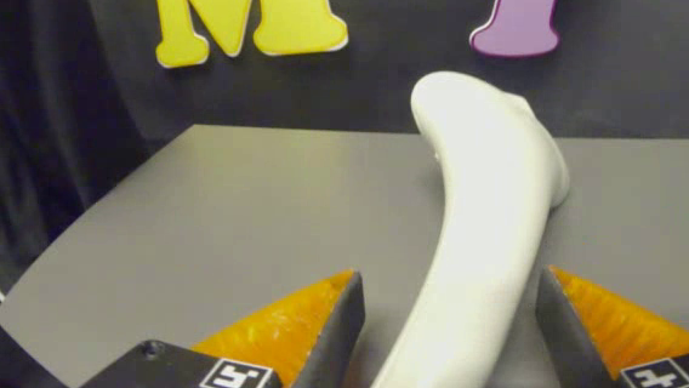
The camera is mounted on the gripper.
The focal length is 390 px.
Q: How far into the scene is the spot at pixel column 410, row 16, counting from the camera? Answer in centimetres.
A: That's 48.3 centimetres.
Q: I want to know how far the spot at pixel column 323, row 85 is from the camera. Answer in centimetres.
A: I'd say 56.5 centimetres.
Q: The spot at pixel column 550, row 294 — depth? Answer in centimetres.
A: Close to 12.7 centimetres.
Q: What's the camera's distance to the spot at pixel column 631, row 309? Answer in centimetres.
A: 9.8 centimetres from the camera.
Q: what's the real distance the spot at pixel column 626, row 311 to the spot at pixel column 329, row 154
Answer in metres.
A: Best guess: 0.221 metres.
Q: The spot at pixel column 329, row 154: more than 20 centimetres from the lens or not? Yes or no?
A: Yes.
